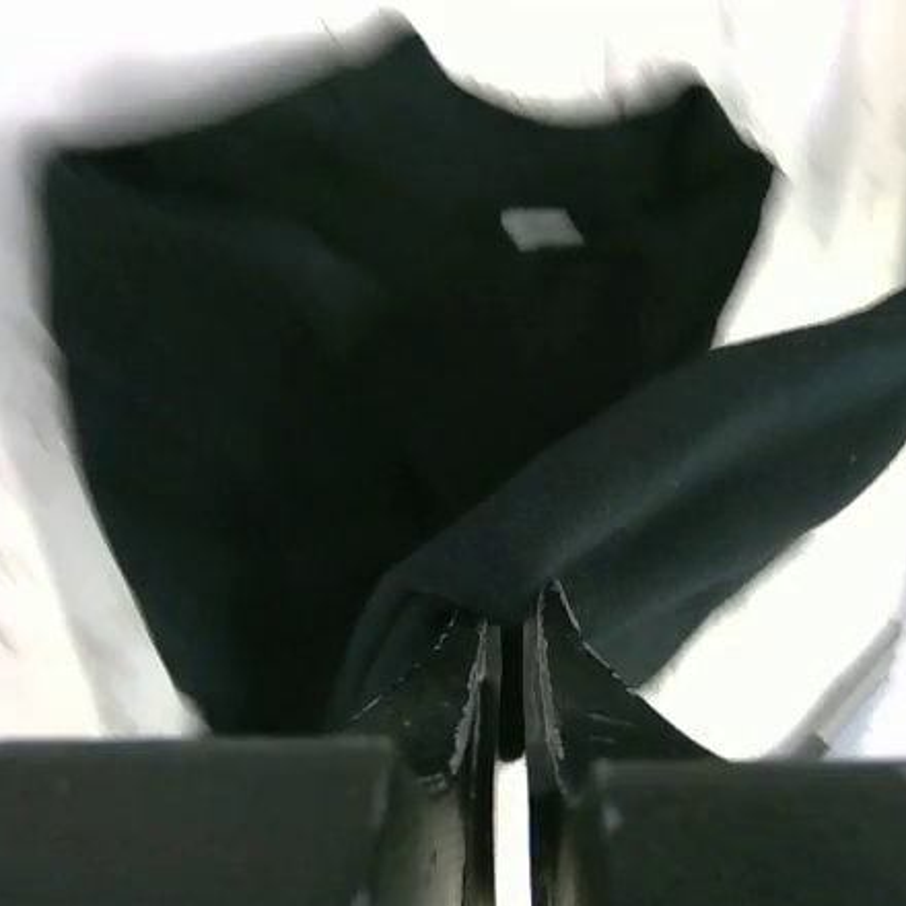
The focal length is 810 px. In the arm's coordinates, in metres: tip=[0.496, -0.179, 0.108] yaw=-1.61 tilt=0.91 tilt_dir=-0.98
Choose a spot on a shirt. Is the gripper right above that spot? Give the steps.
Shirt: at (264, 392)
Spot straight below the gripper: (263, 478)
Error right in the image ≈ 0.003 m
Error up in the image ≈ 0.022 m
Image right, in the arm's axes = (cos(yaw), sin(yaw)) = (cos(-1.61), sin(-1.61)) = (-0.039, -0.999)
Image up, in the arm's axes = (-sin(yaw), cos(yaw)) = (0.999, -0.039)
Move = error right × image right + error up × image up = 0.003 × (-0.039, -0.999) + 0.022 × (0.999, -0.039) = (0.022, -0.004) m
New position = tip + move = (0.496, -0.179) + (0.022, -0.004) = (0.518, -0.183) m
Distance to move = √(0.022² + (-0.004)²) = 0.022 m
Lined up (within 0.02 m)? 0.022 ≥ 0.02, so no
